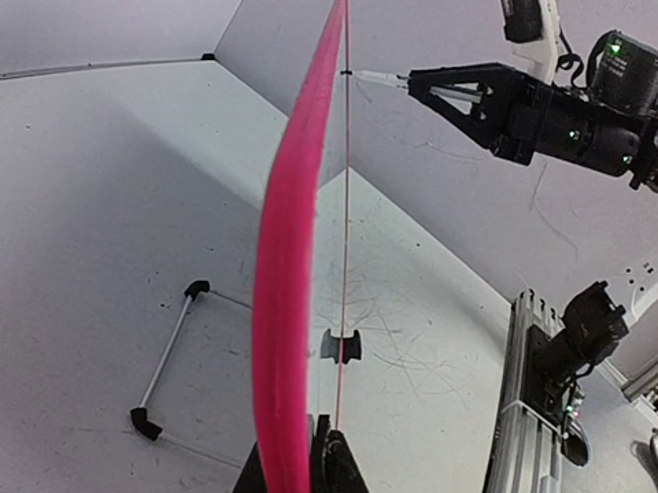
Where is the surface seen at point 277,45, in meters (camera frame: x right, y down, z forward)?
(-0.094, -0.374, 0.811)

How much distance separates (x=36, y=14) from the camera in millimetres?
459

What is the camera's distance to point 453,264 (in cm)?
75.3

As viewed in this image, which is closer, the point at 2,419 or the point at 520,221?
the point at 2,419

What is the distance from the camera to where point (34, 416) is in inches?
9.63

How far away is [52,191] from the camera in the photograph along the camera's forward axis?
1.254 ft

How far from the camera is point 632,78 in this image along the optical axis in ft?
0.96

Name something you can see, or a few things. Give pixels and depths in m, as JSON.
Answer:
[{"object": "whiteboard", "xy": [211, 373], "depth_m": 0.354}]

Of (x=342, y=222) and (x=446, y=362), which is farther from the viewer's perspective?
(x=342, y=222)

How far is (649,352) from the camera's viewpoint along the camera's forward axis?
72.7 centimetres

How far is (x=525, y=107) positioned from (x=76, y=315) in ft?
1.23

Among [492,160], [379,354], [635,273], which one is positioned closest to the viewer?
[379,354]

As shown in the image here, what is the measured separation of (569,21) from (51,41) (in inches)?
30.14

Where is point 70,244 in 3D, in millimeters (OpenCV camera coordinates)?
(-219, 1, 356)

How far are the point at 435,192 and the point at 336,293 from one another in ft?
1.16

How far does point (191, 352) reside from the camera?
1.168ft

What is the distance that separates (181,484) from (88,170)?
0.32 meters

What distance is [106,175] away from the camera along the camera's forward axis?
17.35 inches
